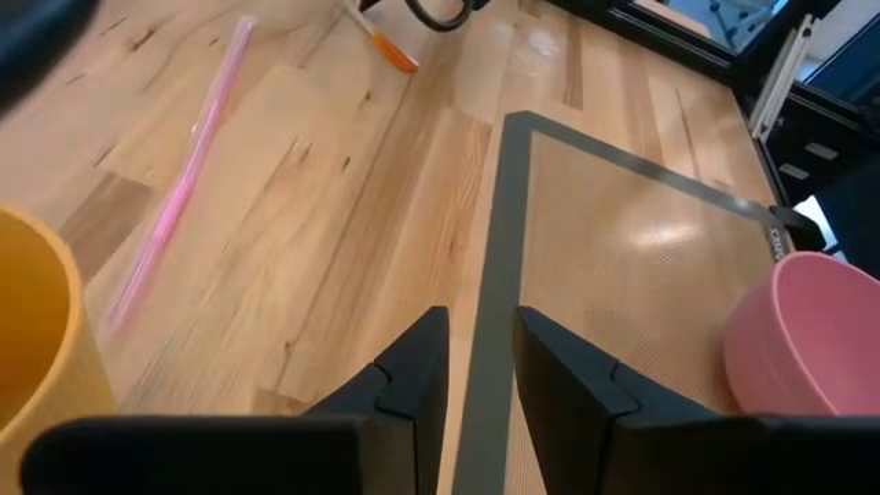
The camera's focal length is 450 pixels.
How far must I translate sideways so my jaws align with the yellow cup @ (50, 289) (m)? 0.128 m to the left, roughly.
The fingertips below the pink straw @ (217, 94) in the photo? Yes.
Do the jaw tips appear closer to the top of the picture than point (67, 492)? Yes.
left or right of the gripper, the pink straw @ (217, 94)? My answer: left.
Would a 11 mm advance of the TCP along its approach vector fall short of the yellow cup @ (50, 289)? yes
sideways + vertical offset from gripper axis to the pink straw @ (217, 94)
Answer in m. Move 0.166 m to the left and 0.053 m up.
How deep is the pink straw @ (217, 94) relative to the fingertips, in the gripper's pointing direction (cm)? Approx. 22.6 cm.
